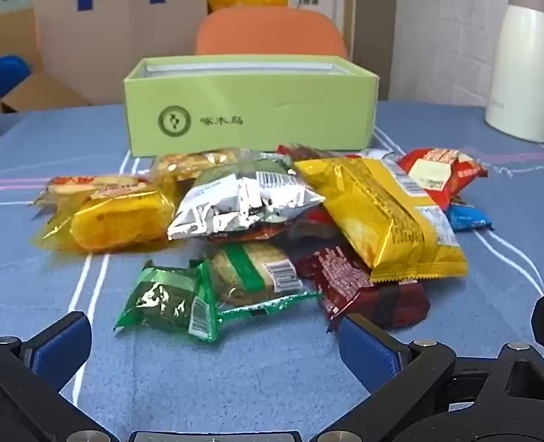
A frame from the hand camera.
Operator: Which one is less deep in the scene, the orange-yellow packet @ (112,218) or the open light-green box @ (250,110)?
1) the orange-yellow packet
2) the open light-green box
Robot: 1) the orange-yellow packet
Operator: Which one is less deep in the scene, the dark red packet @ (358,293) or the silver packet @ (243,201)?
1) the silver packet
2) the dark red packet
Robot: 2) the dark red packet
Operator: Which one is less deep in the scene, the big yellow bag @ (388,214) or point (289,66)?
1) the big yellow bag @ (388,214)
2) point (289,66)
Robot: 1) the big yellow bag @ (388,214)
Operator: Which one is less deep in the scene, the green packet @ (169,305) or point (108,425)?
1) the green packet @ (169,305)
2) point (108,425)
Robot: 2) point (108,425)
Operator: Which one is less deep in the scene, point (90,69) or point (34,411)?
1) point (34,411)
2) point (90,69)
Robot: 1) point (34,411)
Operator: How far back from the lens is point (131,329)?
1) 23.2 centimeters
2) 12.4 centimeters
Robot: 1) 23.2 centimeters
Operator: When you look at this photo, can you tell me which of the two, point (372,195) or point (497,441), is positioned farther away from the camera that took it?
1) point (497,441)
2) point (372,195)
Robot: 2) point (372,195)
